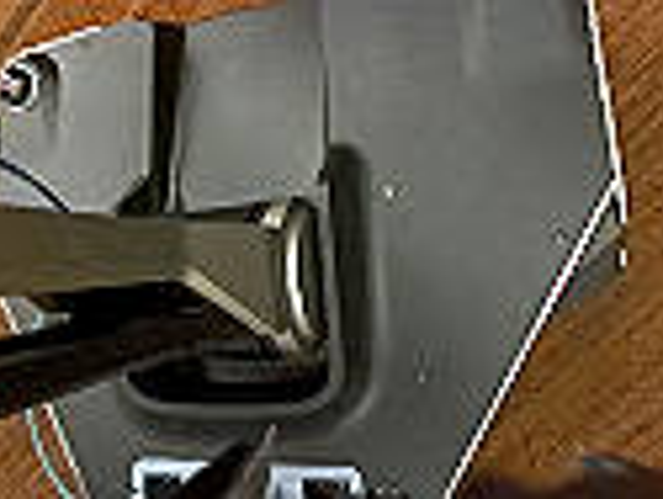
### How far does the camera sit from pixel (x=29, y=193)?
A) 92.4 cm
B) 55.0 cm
B)

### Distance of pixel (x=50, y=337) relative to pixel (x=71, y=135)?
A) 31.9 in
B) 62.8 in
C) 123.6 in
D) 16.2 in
D)

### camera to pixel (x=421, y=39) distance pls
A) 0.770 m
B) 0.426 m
B)

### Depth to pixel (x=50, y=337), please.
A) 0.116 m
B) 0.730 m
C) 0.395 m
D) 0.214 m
D)

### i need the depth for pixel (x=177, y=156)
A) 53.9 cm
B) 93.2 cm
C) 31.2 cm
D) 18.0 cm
A)

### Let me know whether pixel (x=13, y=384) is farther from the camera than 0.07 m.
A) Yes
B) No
A)

